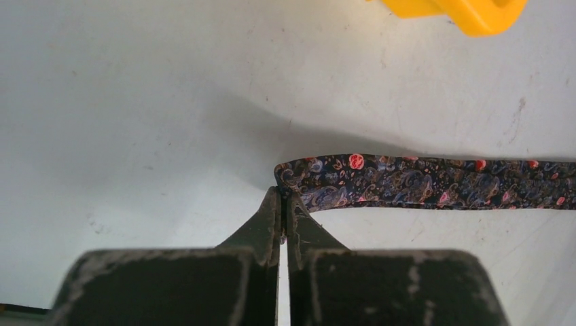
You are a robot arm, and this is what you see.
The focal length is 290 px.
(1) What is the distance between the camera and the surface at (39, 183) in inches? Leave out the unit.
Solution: 4.9
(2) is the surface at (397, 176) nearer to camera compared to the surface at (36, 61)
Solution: no
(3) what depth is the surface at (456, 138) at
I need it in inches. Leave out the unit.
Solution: 9.3
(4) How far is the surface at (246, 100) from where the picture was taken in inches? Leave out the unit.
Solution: 6.1
